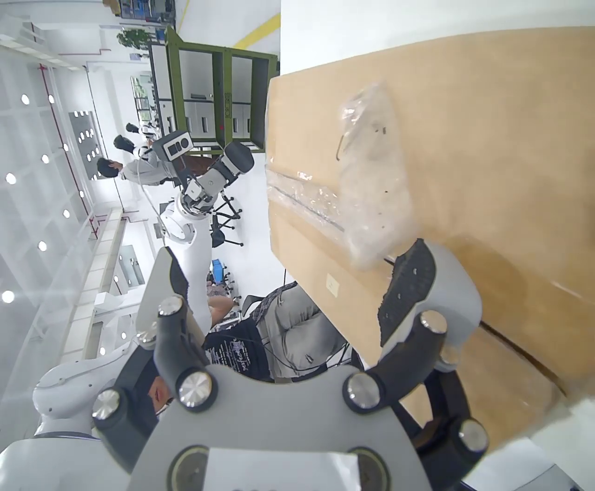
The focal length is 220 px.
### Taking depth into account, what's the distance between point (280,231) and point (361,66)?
21.1 centimetres

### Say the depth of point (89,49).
437.9 centimetres

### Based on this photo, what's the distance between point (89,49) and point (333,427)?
757.1 centimetres

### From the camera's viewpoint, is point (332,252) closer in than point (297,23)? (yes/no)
yes

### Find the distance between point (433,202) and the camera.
11.2 centimetres

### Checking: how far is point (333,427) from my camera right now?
5.0 centimetres

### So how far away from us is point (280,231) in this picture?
30.9 centimetres

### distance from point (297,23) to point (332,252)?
50.0 centimetres

